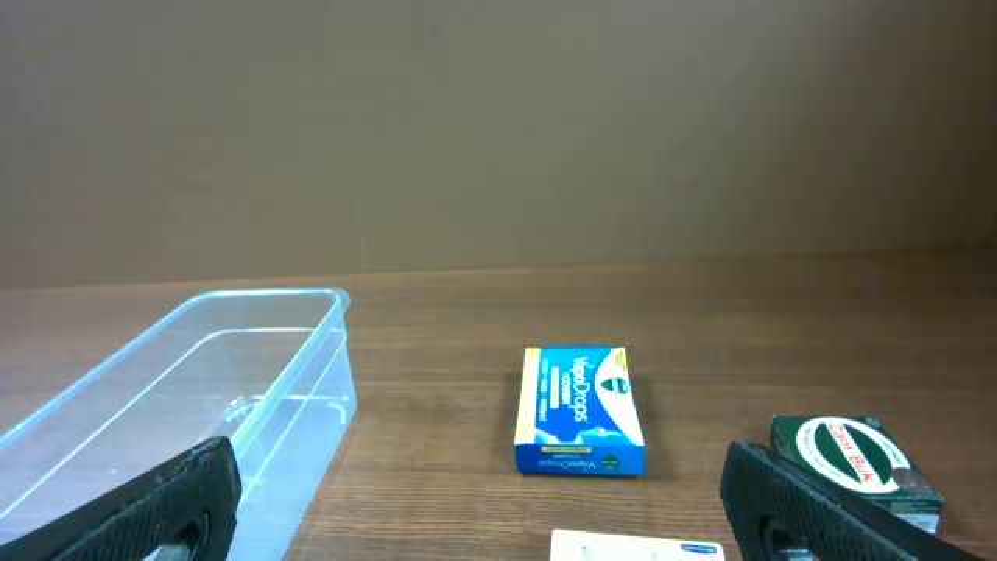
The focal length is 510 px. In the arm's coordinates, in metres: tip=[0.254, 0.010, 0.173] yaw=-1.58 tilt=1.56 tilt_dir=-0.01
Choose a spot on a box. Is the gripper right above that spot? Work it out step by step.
Box: at (580, 438)
Spot straight below the gripper: below the image
Offset right in the image ≈ 0.042 m
Offset up in the image ≈ 0.174 m
Image right, in the arm's axes = (cos(yaw), sin(yaw)) = (cos(-1.58), sin(-1.58)) = (-0.009, -1.000)
Image up, in the arm's axes = (-sin(yaw), cos(yaw)) = (1.000, -0.009)
Move = offset right × image right + offset up × image up = 0.042 × (-0.009, -1.000) + 0.174 × (1.000, -0.009) = (0.174, -0.044) m
Goal = tip + move = (0.254, 0.010) + (0.174, -0.044) = (0.428, -0.034) m
Length of the move = √(0.174² + (-0.044)²) = 0.179 m
Lined up (within 0.02 m)? 0.179 ≥ 0.02, so no
